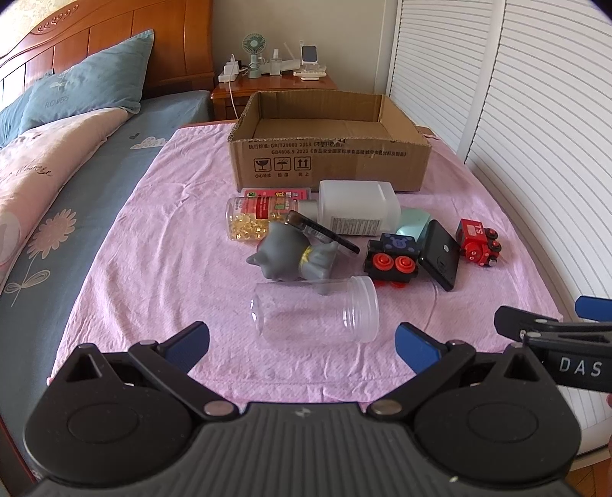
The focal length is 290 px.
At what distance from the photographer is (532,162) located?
1.411ft

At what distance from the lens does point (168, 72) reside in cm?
92.6

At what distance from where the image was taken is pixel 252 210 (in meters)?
0.270

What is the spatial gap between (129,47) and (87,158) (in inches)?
22.28

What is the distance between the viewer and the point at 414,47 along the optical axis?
0.875m

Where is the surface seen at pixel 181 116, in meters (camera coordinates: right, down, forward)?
(-0.390, -0.453, 0.784)

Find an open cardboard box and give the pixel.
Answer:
[329,160]

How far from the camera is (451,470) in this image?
0.036 m

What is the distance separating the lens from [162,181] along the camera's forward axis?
15.07 inches

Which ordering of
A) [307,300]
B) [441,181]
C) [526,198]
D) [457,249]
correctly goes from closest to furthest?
1. [307,300]
2. [457,249]
3. [441,181]
4. [526,198]

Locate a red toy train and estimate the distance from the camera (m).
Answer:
(477,243), 0.275 m

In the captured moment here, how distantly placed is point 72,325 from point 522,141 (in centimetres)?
82.1

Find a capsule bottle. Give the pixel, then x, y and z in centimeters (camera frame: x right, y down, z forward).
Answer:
(248, 222), at (-5.3, -3.4, 27.7)

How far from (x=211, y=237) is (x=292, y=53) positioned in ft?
4.027

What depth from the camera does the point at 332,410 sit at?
2.30 inches

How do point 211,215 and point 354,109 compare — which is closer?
point 211,215

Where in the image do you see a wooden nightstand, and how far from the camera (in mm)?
(275,84), 946 mm

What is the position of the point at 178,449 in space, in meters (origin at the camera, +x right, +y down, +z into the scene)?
(-0.025, 0.038, 0.043)

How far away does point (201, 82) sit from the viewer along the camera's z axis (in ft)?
3.196

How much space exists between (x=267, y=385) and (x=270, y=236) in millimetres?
127

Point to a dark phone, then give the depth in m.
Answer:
(324, 233), 0.243 m

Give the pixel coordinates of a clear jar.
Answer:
(313,314)

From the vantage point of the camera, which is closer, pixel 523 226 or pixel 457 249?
pixel 457 249
